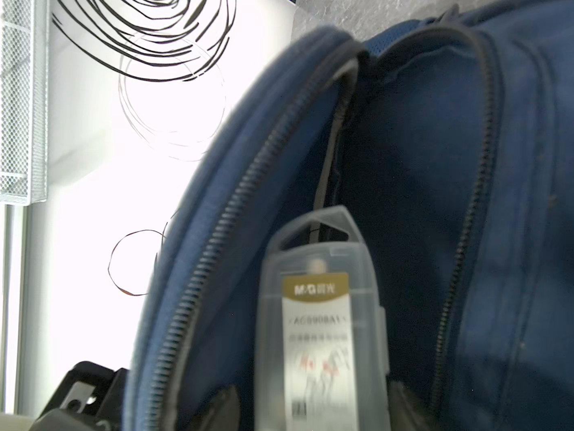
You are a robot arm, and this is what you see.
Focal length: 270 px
The separation between the fingertips and the zipper teeth seen at 275,144 measures 78 millimetres.
